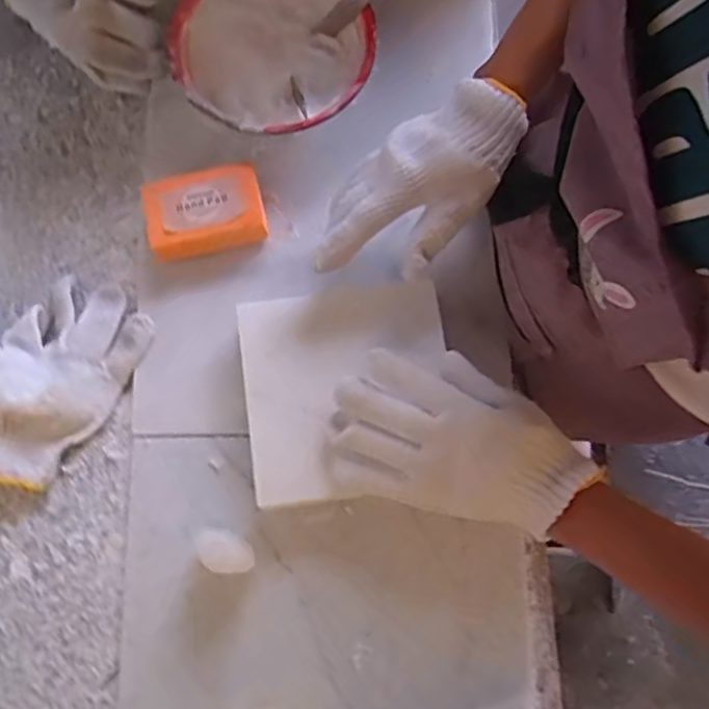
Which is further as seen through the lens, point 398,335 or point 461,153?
point 398,335

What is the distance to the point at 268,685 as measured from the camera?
1.602 feet

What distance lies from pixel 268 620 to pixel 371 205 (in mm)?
313

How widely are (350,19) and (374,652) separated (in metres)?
0.50

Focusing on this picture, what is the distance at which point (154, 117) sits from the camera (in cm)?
59.1

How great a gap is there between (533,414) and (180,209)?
0.32m

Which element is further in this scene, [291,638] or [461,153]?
[291,638]

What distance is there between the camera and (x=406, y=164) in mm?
459

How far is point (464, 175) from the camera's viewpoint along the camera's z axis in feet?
1.49

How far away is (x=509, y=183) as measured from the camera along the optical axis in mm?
470

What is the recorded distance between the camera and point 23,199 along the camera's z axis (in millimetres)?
588

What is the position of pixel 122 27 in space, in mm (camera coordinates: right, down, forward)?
(-196, -276, 572)

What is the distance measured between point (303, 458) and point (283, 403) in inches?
1.67

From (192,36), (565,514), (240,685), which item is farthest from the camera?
(192,36)

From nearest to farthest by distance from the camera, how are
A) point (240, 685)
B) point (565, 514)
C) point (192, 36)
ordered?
point (565, 514), point (240, 685), point (192, 36)

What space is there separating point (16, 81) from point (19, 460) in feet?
1.12

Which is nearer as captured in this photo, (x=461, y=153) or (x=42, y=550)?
(x=461, y=153)

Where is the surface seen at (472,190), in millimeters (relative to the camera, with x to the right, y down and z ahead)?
(80, -111, 459)

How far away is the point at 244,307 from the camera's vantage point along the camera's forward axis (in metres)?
0.51

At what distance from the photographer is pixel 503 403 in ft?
1.51

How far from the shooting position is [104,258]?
573 mm

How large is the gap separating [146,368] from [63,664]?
231mm

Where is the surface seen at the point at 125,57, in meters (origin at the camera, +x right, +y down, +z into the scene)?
(-0.196, -0.254, 0.580)
